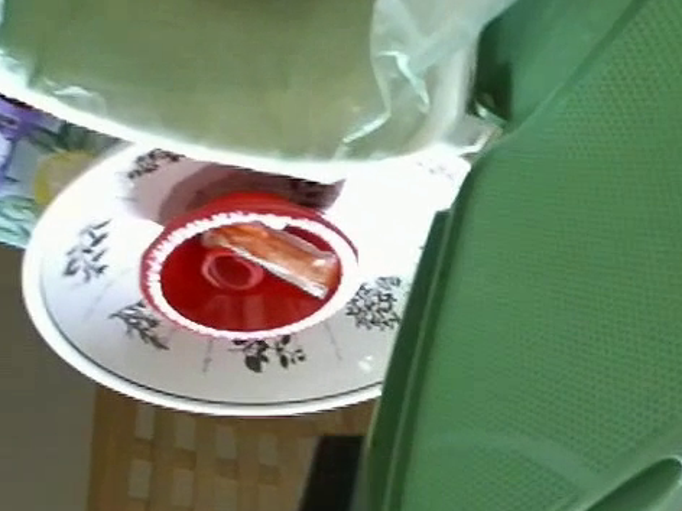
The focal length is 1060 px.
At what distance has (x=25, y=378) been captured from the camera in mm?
1512

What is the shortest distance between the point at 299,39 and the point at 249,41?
0.79 inches

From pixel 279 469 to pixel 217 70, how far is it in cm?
86.3

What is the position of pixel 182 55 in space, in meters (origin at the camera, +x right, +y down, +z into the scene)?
(-0.060, -0.077, 0.428)

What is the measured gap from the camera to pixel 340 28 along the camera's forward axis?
0.434 m

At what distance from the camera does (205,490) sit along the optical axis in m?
1.159

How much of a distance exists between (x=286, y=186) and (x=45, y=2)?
33.2 centimetres

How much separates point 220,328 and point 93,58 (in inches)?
15.37

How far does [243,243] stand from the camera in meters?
0.734

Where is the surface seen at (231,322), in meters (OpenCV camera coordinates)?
(-0.077, 0.050, 0.780)

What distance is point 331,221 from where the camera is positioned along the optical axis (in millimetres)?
713

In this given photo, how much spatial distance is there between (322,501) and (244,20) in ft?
1.101

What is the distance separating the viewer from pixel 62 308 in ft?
2.421

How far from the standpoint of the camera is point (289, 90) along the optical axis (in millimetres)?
426

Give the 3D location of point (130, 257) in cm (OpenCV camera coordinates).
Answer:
(-14.3, 0.3, 75.7)

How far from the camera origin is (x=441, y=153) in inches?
16.37

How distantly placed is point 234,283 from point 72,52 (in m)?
0.376

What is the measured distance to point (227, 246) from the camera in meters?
0.736
